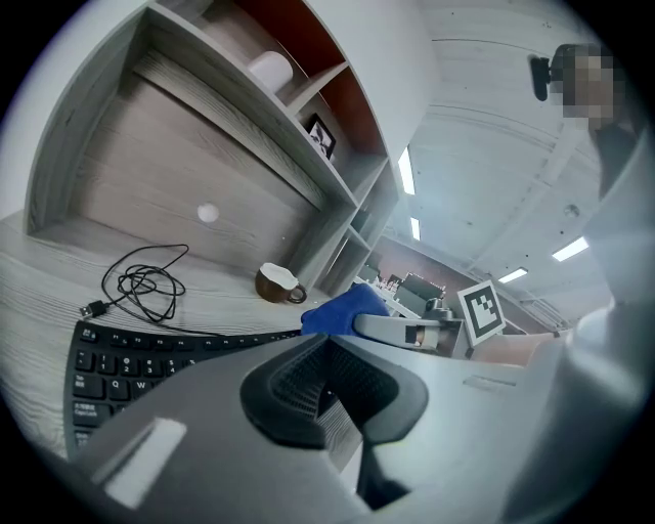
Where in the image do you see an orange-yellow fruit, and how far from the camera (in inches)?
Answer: I can't tell, because I don't see any orange-yellow fruit.
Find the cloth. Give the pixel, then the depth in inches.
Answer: (343, 311), 7.8 inches
